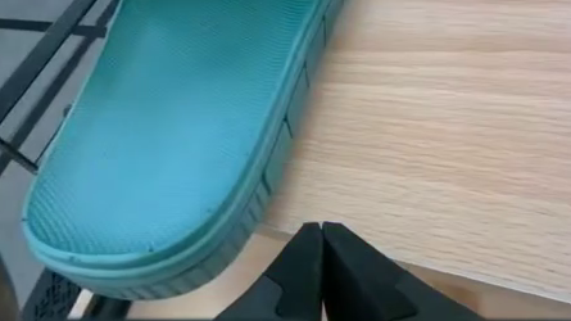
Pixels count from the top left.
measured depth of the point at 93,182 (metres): 0.135
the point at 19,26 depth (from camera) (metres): 2.096
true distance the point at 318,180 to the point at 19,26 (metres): 2.469
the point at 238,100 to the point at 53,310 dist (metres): 0.650
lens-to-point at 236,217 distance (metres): 0.126
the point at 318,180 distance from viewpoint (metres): 0.153
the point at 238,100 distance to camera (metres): 0.144
